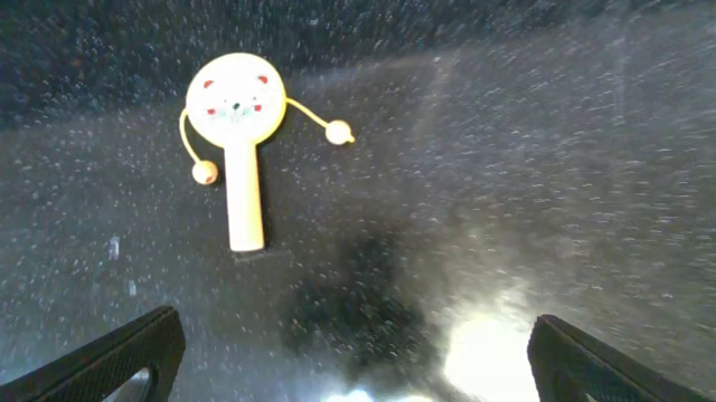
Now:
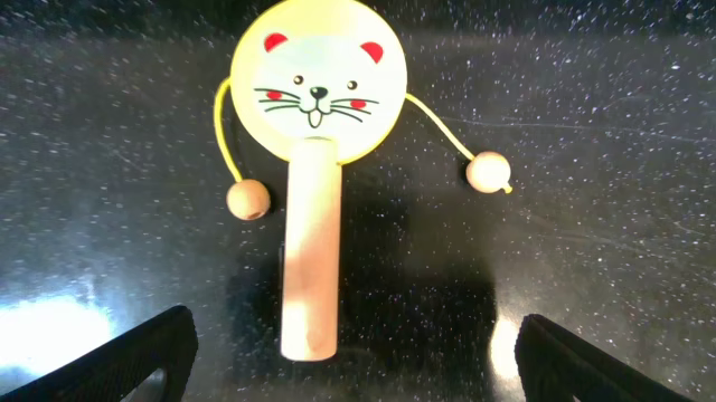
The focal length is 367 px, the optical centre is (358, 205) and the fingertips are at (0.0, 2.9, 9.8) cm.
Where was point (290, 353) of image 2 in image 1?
[235, 246]
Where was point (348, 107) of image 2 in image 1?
[253, 110]
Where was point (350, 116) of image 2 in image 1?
[255, 115]
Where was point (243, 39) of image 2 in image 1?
[191, 85]
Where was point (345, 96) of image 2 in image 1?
[250, 105]
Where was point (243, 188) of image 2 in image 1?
[200, 165]
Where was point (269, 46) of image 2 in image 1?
[205, 86]
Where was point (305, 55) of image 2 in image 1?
[225, 87]
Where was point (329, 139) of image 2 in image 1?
[245, 129]
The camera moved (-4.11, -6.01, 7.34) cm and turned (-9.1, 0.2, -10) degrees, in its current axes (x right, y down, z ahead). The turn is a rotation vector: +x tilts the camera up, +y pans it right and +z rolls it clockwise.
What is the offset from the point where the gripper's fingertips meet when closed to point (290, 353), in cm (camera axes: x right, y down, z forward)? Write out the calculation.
Same point in image 1: (235, 246)
Lens distortion: small
With the camera's turn undone = (235, 246) rotated by (9.1, -0.2, 10) degrees = (233, 166)
Parallax in y = 166 - 353 = -187 px
Pixels from centre = 166 - 205 = -39 px
Depth = (focal length * move down - pixels from centre * move ahead) / parallax = (367 * (-6.01) - (-39) * 7.34) / (-187) = (-2205.67 - (-286.26)) / (-187) = -1919.41 / (-187) = 10.3 cm
Right of the camera = (x - centre x) * depth / focal length = (290 - 358) * 10.3 / 367 = -1.9 cm
Down from the camera = (y - centre y) * depth / focal length = (353 - 205) * 10.3 / 367 = 4.2 cm
Offset = (right, down, depth) - fingertips = (-1.9, 4.2, 10.3) - (0.0, 2.9, 9.8) = (-1.9, 1.3, 0.5) cm
Between the fingers? maybe
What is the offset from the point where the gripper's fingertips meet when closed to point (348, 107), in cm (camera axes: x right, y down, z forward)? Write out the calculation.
Same point in image 1: (253, 110)
Lens distortion: small
With the camera's turn undone = (253, 110) rotated by (9.1, -0.2, 10) degrees = (270, 26)
Parallax in y = 26 - 107 = -81 px
Pixels from centre = 26 - 205 = -179 px
Depth = (focal length * move down - pixels from centre * move ahead) / parallax = (367 * (-6.01) - (-179) * 7.34) / (-81) = (-2205.67 - (-1313.86)) / (-81) = -891.81 / (-81) = 11.0 cm
Right of the camera = (x - centre x) * depth / focal length = (348 - 358) * 11.0 / 367 = -0.3 cm
Down from the camera = (y - centre y) * depth / focal length = (107 - 205) * 11.0 / 367 = -2.9 cm
Offset = (right, down, depth) - fingertips = (-0.3, -2.9, 11.0) - (0.0, 2.9, 9.8) = (-0.3, -5.8, 1.2) cm
Between the fingers? no
